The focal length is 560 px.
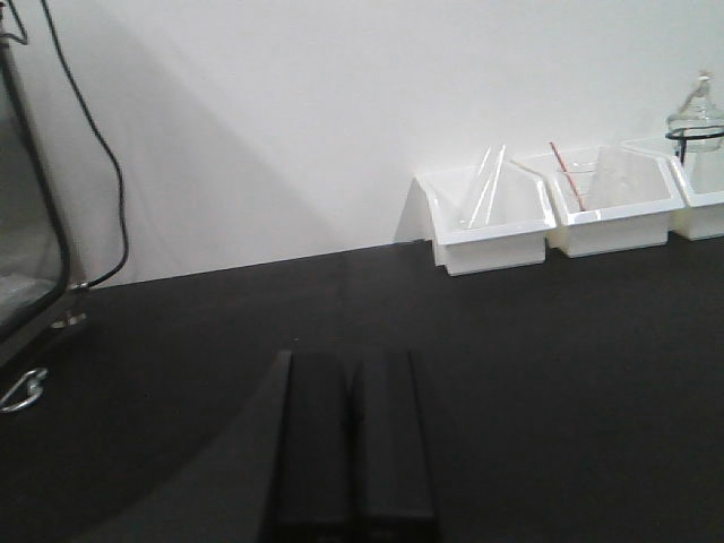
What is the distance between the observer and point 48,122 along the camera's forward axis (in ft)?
2.951

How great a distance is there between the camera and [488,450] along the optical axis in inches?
16.25

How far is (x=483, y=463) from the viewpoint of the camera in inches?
15.85

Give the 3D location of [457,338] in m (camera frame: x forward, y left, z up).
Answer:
(0.584, -0.113, -0.096)

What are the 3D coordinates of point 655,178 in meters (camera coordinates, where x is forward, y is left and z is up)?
(0.734, -0.399, 0.090)

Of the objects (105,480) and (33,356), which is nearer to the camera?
(105,480)

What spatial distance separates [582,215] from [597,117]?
10.58 inches

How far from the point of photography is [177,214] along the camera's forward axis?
3.094 feet

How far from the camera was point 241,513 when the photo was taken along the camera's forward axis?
0.224 feet

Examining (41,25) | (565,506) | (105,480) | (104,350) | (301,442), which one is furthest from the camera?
(41,25)

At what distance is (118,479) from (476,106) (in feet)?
2.343

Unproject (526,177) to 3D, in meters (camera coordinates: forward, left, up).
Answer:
(0.775, -0.245, 0.097)

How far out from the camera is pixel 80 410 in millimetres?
579

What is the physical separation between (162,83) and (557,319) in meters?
0.679

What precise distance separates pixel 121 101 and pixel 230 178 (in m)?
0.204

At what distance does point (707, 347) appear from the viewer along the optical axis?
0.490 m

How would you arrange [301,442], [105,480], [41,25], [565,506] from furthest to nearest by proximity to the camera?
[41,25] → [105,480] → [565,506] → [301,442]

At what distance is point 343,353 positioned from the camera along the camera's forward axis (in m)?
0.593

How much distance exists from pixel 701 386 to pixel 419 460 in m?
0.453

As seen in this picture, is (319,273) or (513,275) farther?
(319,273)

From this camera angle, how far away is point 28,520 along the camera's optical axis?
0.426 meters

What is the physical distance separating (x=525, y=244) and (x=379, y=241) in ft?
0.931

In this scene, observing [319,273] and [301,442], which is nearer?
[301,442]
